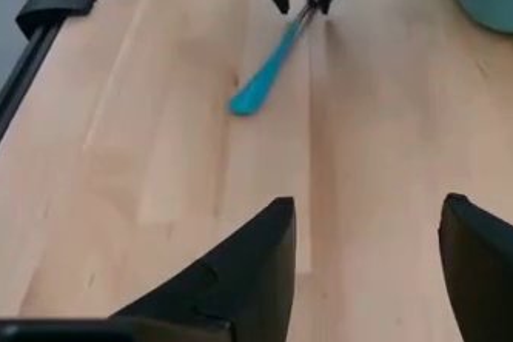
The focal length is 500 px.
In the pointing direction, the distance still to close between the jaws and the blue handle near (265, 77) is 21 centimetres.
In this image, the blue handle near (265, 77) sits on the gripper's left.
